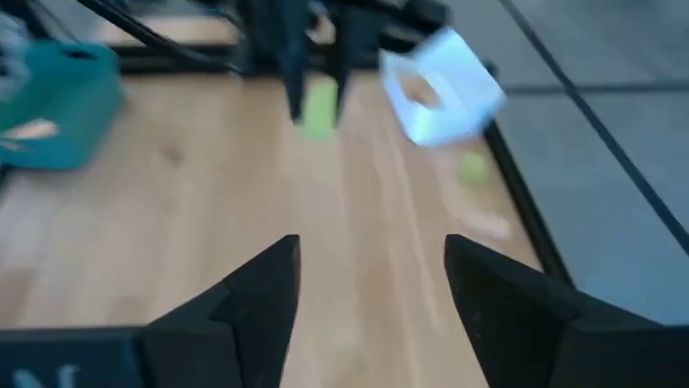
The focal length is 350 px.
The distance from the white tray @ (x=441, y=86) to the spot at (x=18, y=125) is 69.1 centimetres.
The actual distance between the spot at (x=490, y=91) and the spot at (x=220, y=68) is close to 47.4 centimetres.
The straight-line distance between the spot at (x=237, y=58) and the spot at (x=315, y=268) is 41.8 centimetres.
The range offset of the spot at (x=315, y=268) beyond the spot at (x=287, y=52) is 22.0 centimetres.
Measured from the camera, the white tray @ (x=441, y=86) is 64.8 centimetres away.
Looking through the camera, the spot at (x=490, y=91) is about 55.0 centimetres away.
